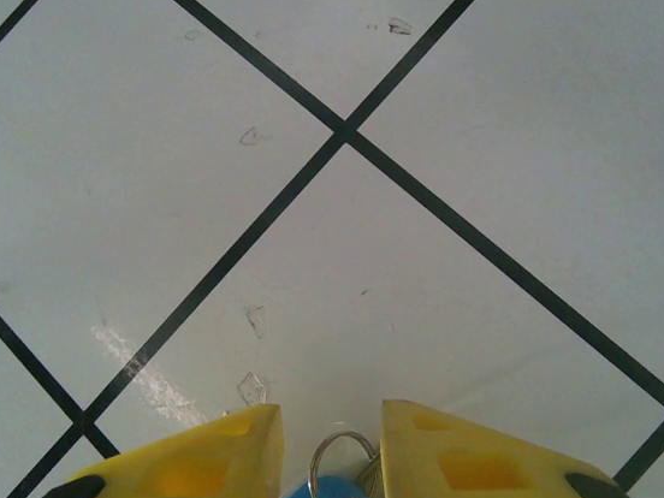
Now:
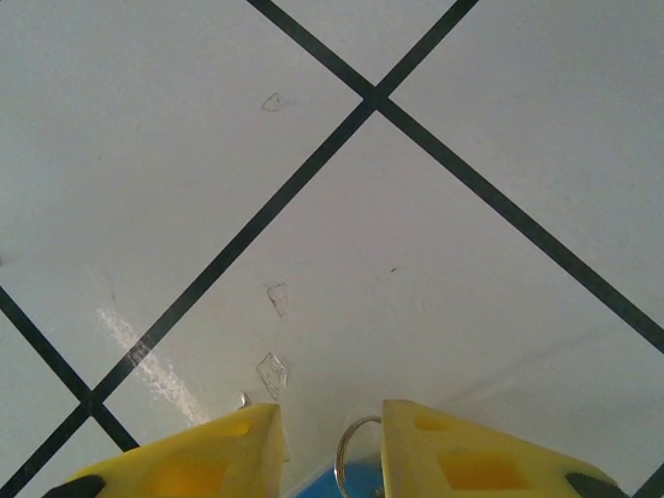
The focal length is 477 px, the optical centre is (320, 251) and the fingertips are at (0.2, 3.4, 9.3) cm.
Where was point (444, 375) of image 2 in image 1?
[411, 391]
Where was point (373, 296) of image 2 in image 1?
[345, 317]
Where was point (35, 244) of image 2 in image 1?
[30, 273]
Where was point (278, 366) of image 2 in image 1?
[258, 385]
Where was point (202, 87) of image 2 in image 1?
[184, 123]
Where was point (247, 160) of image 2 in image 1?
[226, 191]
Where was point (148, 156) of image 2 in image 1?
[134, 189]
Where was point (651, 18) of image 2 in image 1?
[599, 55]
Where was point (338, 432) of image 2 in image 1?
[312, 448]
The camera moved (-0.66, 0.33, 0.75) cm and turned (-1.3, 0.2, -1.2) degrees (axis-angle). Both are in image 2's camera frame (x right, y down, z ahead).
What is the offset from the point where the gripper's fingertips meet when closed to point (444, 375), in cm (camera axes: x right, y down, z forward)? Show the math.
Same point in image 1: (411, 391)
Lens distortion: small
With the camera's turn undone = (411, 391) rotated by (1.3, -0.2, 1.2) degrees = (406, 381)
Parallax in x = 406 - 444 = -38 px
Pixels from centre = 406 - 320 = 86 px
Depth = (focal length * move right - pixels from centre * move ahead) / parallax = (477 * (-0.66) - 86 * 0.75) / (-38) = (-314.82 - 64.5) / (-38) = -379.32 / (-38) = 10.0 cm
Right of the camera = (x - centre x) * depth / focal length = (444 - 320) * 10.0 / 477 = 2.6 cm
Down from the camera = (y - centre y) * depth / focal length = (375 - 251) * 10.0 / 477 = 2.6 cm
From the fingertips = (right, down, depth) - fingertips = (2.6, 2.6, 10.0) - (0.2, 3.4, 9.3) = (2.4, -0.8, 0.7) cm
Between the fingers? maybe
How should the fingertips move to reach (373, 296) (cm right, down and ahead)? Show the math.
Same point in image 1: (345, 317)
Lens distortion: small
With the camera's turn undone = (345, 317) rotated by (1.3, -0.2, 1.2) degrees = (342, 306)
Parallax in x = 342 - 373 = -31 px
Pixels from centre = 342 - 320 = 22 px
Depth = (focal length * move right - pixels from centre * move ahead) / parallax = (477 * (-0.66) - 22 * 0.75) / (-31) = (-314.82 - 16.5) / (-31) = -331.32 / (-31) = 10.7 cm
Right of the camera = (x - centre x) * depth / focal length = (373 - 320) * 10.7 / 477 = 1.2 cm
Down from the camera = (y - centre y) * depth / focal length = (296 - 251) * 10.7 / 477 = 1.0 cm
From the fingertips = (right, down, depth) - fingertips = (1.2, 1.0, 10.7) - (0.2, 3.4, 9.3) = (1.0, -2.4, 1.4) cm
Between the fingers? no
